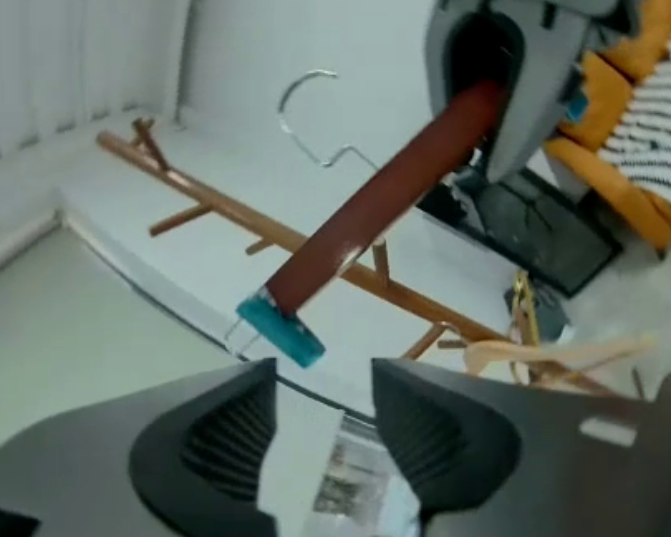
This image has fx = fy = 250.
Camera-to-tall orange-brown wooden coat stand @ <260, 217> range?
[A] 0.34 meters
[B] 0.19 meters
A
Say whether the spot at <317, 146> sits closer to the lens than the spot at <423, 90> does.
[A] Yes
[B] No
B
Of the spot at <284, 229> and the spot at <123, 100>, which one is farther from the camera?
[A] the spot at <123, 100>
[B] the spot at <284, 229>
A
i need the depth for the spot at <368, 15>
[A] 0.85 meters
[B] 0.45 meters
A
How far does the camera sit from the spot at <366, 463>?
[A] 0.95 meters
[B] 2.06 meters
A
What's the z-distance of the spot at <405, 87> from the camera?
[A] 1.04 meters
[B] 0.55 meters
[C] 0.30 meters
[D] 0.16 meters
A
Between the spot at <423, 90> and the tall orange-brown wooden coat stand @ <260, 217>, what's the distance?
[A] 1.19 meters
[B] 0.60 meters
A
